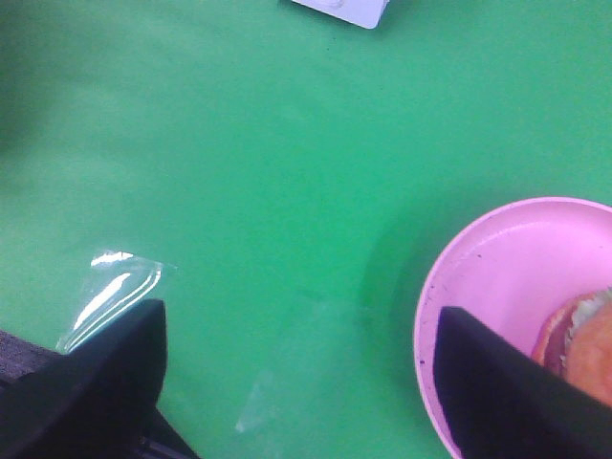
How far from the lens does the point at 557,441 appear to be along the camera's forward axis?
0.07m

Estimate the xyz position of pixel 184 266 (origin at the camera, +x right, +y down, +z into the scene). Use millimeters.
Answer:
(-89, 39, 350)

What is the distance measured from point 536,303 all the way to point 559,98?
0.562 ft

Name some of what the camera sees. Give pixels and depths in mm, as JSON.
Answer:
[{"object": "pink plate", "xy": [497, 269], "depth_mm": 352}, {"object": "burger", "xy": [585, 338], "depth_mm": 272}]

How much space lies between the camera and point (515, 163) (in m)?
0.38

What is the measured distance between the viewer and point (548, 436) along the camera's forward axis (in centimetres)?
7.5

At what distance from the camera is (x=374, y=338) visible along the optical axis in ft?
1.12

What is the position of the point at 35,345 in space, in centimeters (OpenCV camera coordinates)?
(-18.6, 9.1, 33.2)

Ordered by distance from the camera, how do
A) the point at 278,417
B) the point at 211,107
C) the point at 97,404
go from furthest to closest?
the point at 211,107 → the point at 278,417 → the point at 97,404

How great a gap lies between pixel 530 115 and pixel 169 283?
0.31 metres

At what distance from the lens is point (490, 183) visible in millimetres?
374

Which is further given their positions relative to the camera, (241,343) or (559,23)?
(559,23)

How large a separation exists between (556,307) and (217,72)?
0.31m

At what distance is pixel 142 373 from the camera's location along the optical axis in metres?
0.10

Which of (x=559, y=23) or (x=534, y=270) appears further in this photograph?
(x=559, y=23)

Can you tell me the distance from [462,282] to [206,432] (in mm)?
206

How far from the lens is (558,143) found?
1.260 ft

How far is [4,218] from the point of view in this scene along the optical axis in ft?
1.16
